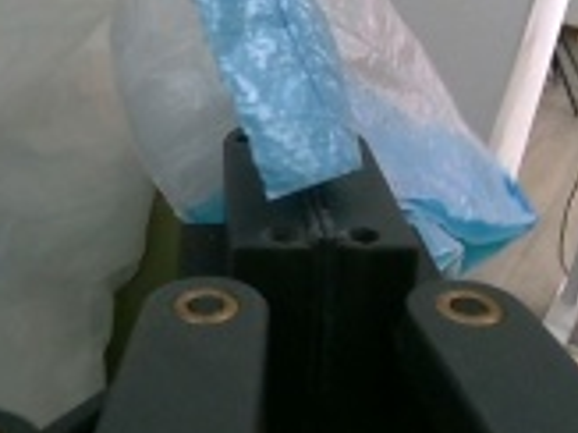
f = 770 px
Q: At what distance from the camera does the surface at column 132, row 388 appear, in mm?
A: 59
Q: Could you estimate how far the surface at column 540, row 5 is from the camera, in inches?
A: 73.4
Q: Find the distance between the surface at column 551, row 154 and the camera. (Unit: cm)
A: 324.1
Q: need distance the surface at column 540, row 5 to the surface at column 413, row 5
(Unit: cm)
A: 30.3
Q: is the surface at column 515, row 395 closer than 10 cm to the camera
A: yes
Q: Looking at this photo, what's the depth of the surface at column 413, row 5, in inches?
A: 73.1
